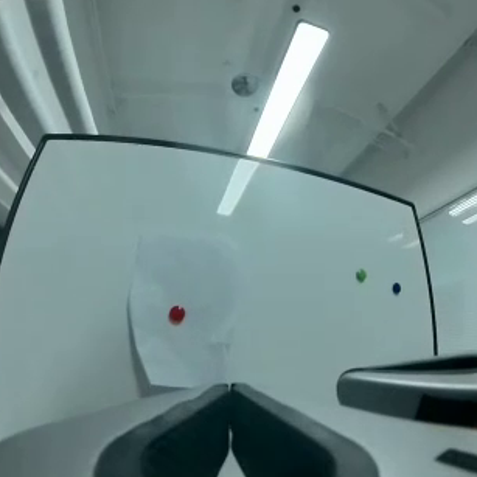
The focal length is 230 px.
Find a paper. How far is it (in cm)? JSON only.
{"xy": [184, 328], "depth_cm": 42.8}
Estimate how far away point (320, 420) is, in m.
0.07
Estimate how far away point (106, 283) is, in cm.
42.2
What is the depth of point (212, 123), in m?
1.87
